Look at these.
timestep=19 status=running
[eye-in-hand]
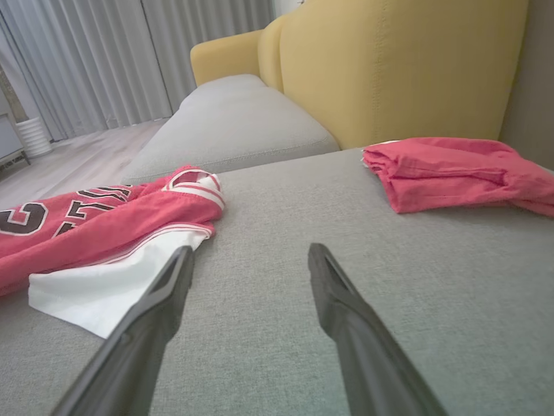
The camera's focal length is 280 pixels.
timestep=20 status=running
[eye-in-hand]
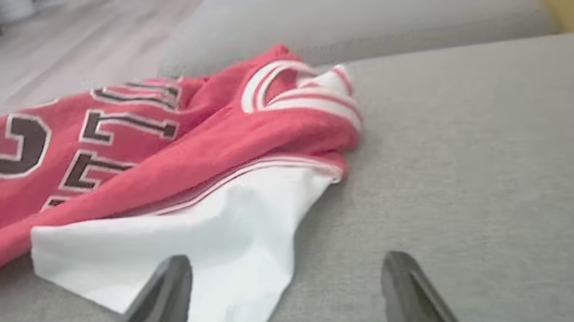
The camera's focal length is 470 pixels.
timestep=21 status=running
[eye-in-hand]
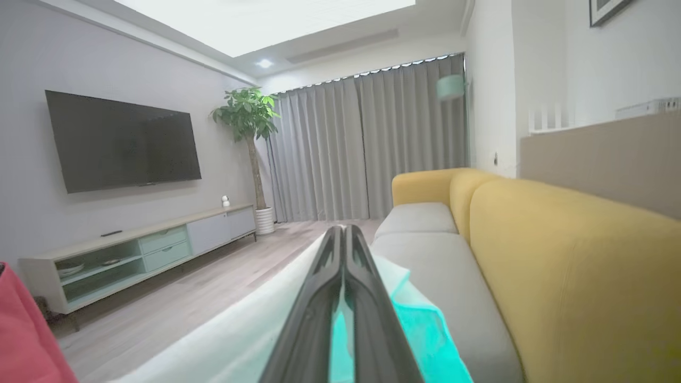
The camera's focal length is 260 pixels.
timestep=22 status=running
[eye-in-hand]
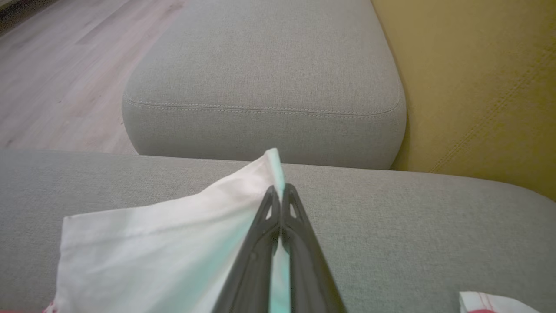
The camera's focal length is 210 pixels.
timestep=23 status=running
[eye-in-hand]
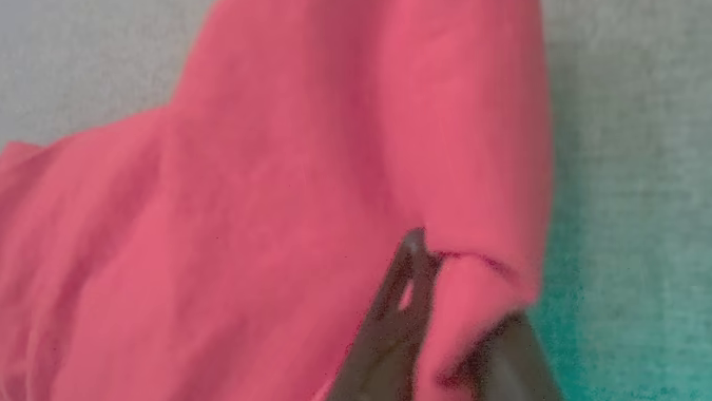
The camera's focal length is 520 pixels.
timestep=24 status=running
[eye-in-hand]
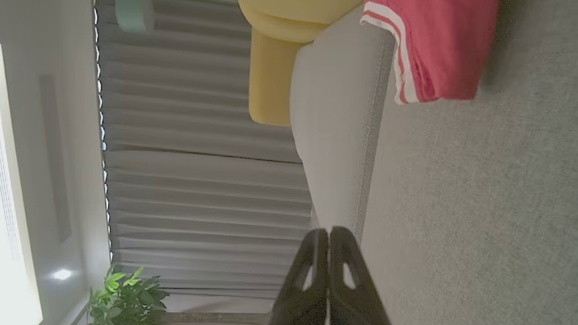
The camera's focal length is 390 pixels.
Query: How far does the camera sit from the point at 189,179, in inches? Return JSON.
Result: {"answer_in": 157.6}
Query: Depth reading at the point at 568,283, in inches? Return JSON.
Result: {"answer_in": 5.4}
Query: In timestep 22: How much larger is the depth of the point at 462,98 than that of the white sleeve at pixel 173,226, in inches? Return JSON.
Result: {"answer_in": 4.1}
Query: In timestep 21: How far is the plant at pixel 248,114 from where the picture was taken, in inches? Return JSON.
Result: {"answer_in": 135.0}
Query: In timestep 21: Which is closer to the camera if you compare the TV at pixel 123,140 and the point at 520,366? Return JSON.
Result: {"answer": "point at 520,366"}
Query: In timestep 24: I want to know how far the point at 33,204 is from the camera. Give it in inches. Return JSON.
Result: {"answer_in": 132.9}
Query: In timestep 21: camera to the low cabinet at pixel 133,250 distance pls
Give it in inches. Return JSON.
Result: {"answer_in": 80.5}
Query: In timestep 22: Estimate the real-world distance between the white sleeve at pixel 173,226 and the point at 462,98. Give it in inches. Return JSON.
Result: {"answer_in": 16.3}
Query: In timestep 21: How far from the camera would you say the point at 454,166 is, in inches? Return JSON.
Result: {"answer_in": 140.4}
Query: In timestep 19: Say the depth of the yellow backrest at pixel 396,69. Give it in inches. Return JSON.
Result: {"answer_in": 22.5}
